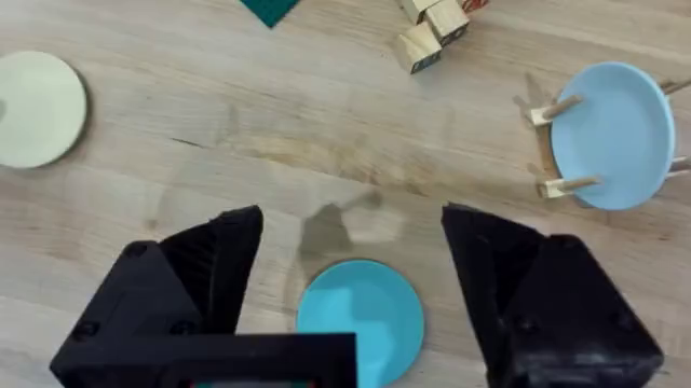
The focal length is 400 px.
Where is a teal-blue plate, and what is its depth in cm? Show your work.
Location: (358, 314)
Edges: (319, 275), (412, 361)
Span in the image = √((412 - 319)² + (361 - 275)²) = 127 px
Physical span ≈ 11.4 cm
Distance from the camera = focal length × physical span / span in the image = 400 × 11.4 / 127 = 35.9 cm
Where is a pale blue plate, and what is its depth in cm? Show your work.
Location: (610, 134)
Edges: (612, 63), (612, 209)
Span in the image = 209 - 63 = 146 px
Physical span ≈ 11.0 cm
Distance from the camera = focal length × physical span / span in the image = 400 × 11.0 / 146 = 30.1 cm
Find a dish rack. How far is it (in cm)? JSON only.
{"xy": [556, 108], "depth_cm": 33.7}
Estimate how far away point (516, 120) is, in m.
0.376
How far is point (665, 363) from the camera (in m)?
0.356
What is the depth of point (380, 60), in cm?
38.4
